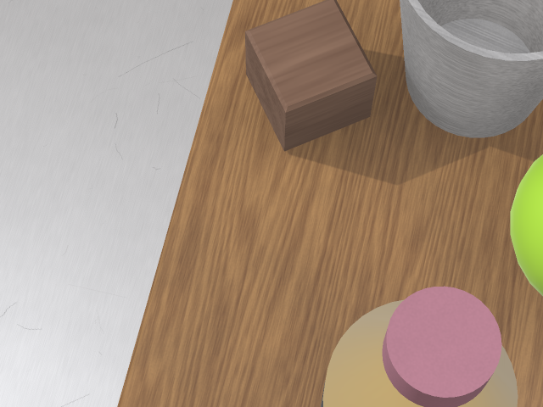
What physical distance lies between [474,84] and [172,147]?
0.870 metres

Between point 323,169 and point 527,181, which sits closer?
point 527,181

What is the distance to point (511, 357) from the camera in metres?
0.519

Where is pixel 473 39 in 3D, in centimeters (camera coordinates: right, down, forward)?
(8.7, -7.1, 56.8)

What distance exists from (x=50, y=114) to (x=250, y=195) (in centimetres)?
84.9

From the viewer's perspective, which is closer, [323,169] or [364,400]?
[364,400]

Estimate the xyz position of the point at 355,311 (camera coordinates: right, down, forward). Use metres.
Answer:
(0.034, 0.043, 0.525)

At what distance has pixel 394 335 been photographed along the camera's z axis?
0.343m

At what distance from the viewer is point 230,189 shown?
1.787ft

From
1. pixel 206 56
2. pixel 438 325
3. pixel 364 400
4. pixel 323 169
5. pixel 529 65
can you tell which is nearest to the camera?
pixel 438 325

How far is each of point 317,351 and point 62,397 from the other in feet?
2.527

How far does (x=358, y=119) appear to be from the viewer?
21.80 inches

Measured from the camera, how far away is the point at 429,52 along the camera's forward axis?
1.609 ft

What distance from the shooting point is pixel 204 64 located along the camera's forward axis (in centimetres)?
138.3

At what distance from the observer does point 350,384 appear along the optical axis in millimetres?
377

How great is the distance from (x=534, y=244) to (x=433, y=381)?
15.9 cm

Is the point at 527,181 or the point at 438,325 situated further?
the point at 527,181

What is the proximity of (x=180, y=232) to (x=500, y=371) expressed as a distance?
19.5 cm

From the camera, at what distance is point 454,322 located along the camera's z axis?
34.5cm

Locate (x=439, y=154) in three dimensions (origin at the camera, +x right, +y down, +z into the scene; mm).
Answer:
(70, -20, 551)

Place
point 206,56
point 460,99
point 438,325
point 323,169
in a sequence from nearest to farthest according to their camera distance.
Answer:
point 438,325 → point 460,99 → point 323,169 → point 206,56

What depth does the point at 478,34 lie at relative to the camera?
0.568 m

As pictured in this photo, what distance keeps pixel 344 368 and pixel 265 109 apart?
0.192 meters
